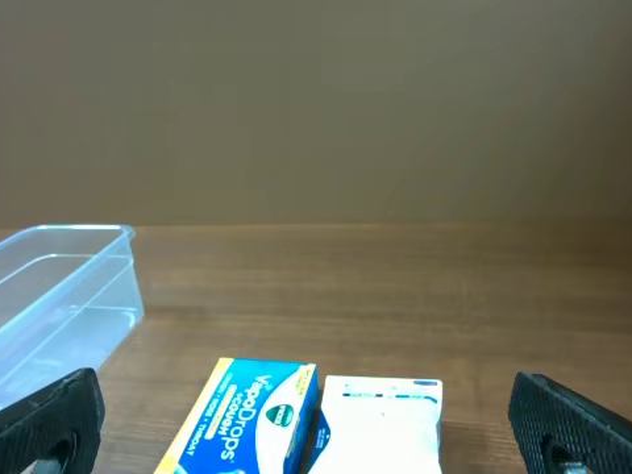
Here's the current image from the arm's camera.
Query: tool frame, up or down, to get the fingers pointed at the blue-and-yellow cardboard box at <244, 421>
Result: down
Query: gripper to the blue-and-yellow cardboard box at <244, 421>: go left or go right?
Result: left
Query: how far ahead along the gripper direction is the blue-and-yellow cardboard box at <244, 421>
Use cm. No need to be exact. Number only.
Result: 13
